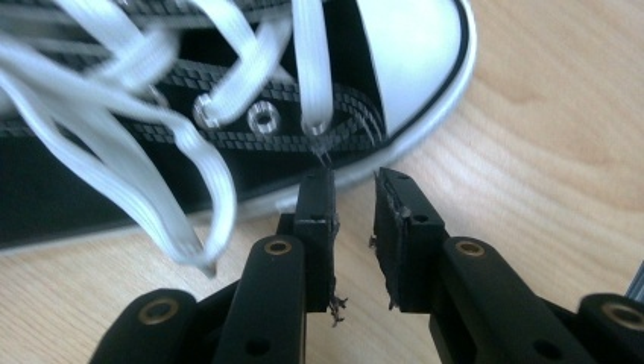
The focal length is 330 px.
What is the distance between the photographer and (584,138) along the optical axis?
0.172 m

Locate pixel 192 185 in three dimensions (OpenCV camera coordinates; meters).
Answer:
(-0.041, 0.001, 0.105)

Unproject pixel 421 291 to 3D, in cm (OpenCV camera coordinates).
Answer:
(2.4, 2.7, 8.0)

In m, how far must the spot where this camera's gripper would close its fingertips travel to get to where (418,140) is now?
0.037

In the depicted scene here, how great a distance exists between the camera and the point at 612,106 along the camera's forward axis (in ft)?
0.579

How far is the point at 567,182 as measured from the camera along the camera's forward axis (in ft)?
0.550

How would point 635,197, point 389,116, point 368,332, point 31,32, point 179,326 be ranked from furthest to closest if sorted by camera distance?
point 635,197
point 368,332
point 389,116
point 31,32
point 179,326

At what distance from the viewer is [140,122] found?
0.306 ft

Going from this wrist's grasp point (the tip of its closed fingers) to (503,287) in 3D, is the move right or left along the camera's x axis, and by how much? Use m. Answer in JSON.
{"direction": "right", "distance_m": 0.024}

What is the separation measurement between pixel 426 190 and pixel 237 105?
0.099 meters

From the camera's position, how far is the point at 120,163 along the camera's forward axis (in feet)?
0.296

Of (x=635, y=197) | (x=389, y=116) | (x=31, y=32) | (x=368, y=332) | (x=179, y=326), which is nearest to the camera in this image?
(x=179, y=326)

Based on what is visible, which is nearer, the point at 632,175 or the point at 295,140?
the point at 295,140

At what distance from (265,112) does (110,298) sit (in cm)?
10.2

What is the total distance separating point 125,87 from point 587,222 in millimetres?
209

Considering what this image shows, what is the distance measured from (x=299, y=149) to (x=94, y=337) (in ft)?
0.370

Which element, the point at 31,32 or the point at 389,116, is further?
the point at 389,116

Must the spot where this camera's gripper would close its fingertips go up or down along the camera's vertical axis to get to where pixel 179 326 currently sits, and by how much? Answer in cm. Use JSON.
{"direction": "down", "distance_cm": 1.7}

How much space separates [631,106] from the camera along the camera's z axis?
178 millimetres

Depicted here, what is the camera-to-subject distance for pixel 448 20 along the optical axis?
11.7cm

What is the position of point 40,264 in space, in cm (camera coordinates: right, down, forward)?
(-11.2, 3.3, 13.1)

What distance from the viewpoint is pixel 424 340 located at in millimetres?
148

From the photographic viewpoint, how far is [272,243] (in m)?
0.074

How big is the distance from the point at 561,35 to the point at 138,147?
21.1cm

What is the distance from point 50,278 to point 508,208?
0.204m

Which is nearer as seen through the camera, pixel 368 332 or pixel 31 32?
pixel 31 32

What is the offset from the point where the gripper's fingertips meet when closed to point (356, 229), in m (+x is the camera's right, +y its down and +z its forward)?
(0.007, 0.015, 0.038)
